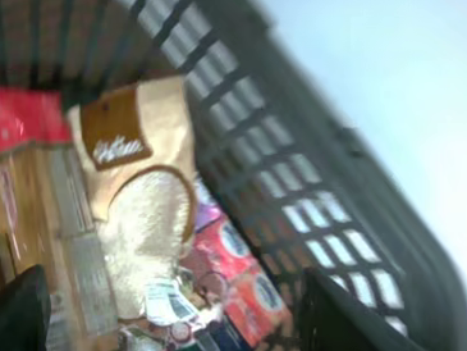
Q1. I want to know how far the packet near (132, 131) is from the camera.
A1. 35.0 cm

